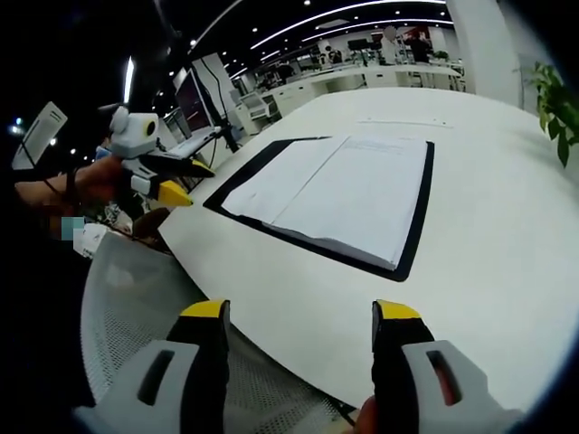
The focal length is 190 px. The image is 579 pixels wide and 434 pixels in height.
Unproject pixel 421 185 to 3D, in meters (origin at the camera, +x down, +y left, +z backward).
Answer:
(-0.053, -0.187, -0.240)

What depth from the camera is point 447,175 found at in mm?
234

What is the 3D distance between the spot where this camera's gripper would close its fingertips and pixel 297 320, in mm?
71

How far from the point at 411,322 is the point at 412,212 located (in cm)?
17.5

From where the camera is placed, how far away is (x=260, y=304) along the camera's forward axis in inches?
8.32

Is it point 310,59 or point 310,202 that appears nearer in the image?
point 310,202

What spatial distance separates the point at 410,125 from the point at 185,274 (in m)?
0.626

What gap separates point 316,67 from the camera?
3955mm

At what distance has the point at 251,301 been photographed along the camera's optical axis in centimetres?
21.8

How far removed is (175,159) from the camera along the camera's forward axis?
0.265 meters

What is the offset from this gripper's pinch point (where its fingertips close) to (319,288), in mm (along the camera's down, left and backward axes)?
(12, -22, -74)

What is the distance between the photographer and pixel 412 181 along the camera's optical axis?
9.53 inches

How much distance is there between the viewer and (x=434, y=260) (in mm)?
165

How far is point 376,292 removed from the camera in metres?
0.172

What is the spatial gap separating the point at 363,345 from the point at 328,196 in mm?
209

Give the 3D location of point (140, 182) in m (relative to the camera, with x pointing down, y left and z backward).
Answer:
(-0.051, 0.204, -0.185)

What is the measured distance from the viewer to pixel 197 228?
15.53 inches

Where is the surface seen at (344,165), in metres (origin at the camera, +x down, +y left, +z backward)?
(-0.103, -0.088, -0.333)

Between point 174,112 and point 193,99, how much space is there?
17.920 ft

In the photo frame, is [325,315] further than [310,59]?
No

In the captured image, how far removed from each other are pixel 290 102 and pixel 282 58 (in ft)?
10.962

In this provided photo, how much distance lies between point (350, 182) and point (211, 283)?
10.61 inches

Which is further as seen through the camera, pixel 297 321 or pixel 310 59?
pixel 310 59

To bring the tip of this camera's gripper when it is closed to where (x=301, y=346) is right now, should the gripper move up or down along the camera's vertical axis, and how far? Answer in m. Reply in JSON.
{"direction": "down", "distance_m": 0.062}

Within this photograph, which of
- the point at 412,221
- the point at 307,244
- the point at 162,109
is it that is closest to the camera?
the point at 412,221

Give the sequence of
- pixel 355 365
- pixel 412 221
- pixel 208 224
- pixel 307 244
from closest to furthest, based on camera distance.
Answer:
pixel 355 365 → pixel 412 221 → pixel 307 244 → pixel 208 224

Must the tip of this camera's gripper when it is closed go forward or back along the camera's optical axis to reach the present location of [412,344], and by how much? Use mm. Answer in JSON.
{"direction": "back", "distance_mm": 70}
